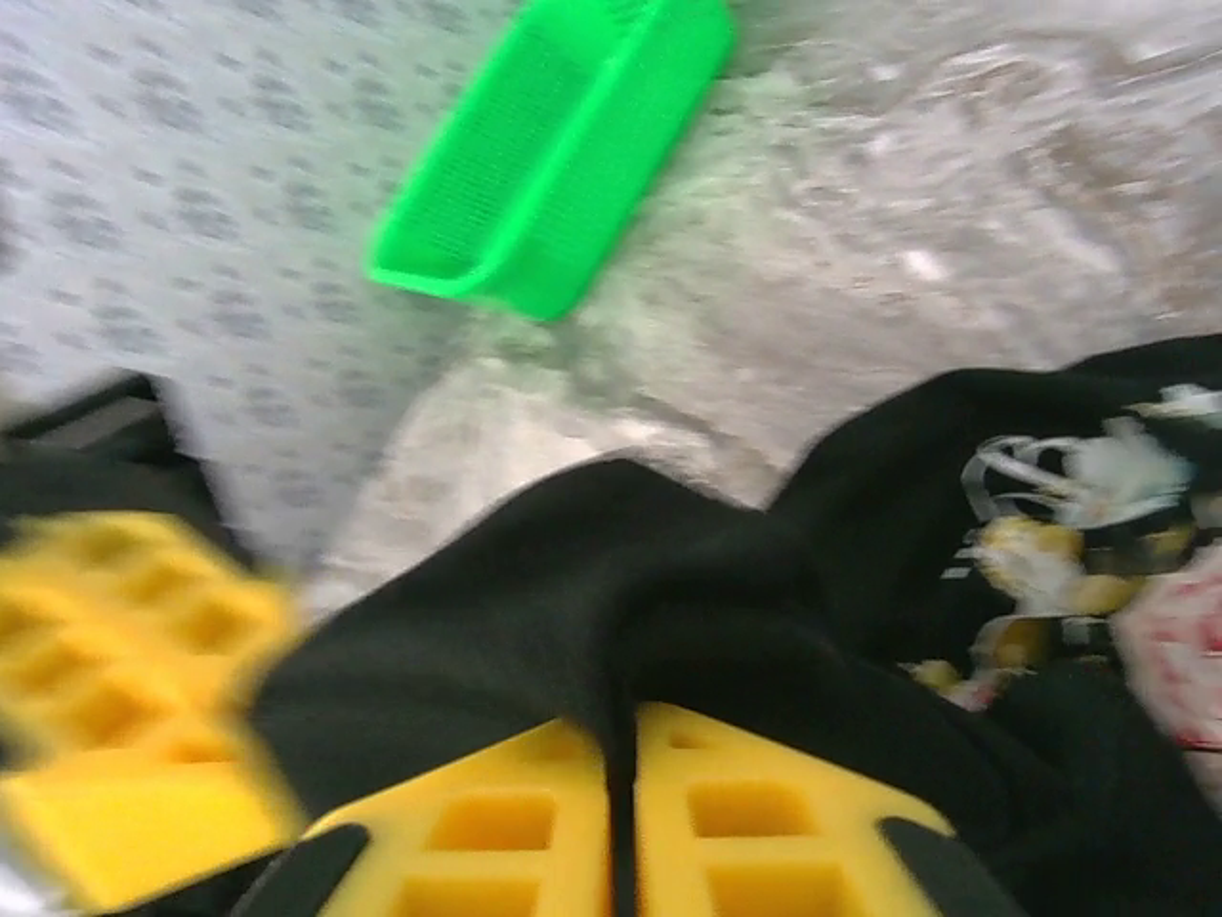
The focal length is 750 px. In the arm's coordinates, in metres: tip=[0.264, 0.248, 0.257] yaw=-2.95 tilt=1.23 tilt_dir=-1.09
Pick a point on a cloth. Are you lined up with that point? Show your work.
Cloth: at (482, 650)
Going straight down, the gripper lands at: (621, 741)
Error right in the image ≈ -0.004 m
Error up in the image ≈ 0.006 m
Image right, in the arm's axes = (cos(yaw), sin(yaw)) = (cos(-2.95), sin(-2.95)) = (-0.982, -0.190)
Image up, in the arm's axes = (-sin(yaw), cos(yaw)) = (0.190, -0.982)
Move = error right × image right + error up × image up = -0.004 × (-0.982, -0.190) + 0.006 × (0.190, -0.982) = (0.005, -0.005) m
Target = tip + move = (0.264, 0.248) + (0.005, -0.005) = (0.269, 0.243) m
Distance to move = √(0.005² + (-0.005)²) = 0.007 m
Lined up (within 0.02 m)? 0.007 < 0.02, so yes
